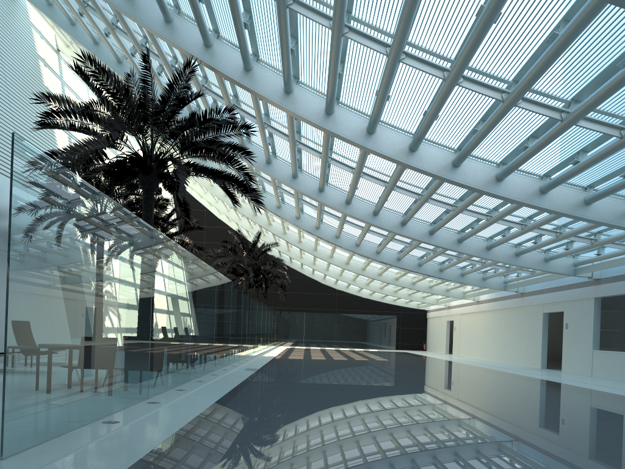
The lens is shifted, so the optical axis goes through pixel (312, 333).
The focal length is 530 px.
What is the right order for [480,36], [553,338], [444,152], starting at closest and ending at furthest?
[480,36]
[444,152]
[553,338]

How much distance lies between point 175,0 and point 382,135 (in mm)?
5023

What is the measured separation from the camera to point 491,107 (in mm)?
9133

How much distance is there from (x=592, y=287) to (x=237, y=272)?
1917cm

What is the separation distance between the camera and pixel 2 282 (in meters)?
15.4

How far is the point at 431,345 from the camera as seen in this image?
40.4m

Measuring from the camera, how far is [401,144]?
11.1 metres

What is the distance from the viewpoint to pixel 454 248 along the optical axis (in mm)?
17190

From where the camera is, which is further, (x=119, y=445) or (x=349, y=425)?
(x=349, y=425)

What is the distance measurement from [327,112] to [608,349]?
1359 cm

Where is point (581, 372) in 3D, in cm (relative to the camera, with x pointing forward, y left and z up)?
(1823, -921, -132)

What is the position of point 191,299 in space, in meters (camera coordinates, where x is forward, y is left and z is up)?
(11.08, 2.51, 0.71)

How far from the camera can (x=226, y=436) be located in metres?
5.77

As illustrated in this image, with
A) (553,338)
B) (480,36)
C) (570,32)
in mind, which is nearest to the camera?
(570,32)

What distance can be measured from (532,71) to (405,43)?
2.07 metres

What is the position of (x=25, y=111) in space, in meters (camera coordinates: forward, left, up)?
(18.90, 10.20, 7.88)

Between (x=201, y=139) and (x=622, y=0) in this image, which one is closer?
(x=622, y=0)

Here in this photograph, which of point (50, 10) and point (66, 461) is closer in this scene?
point (66, 461)

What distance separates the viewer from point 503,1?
19.9 ft

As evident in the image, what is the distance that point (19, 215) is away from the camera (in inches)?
174

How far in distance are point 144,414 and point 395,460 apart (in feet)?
11.3

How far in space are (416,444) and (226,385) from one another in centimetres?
598

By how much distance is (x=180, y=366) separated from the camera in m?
10.3
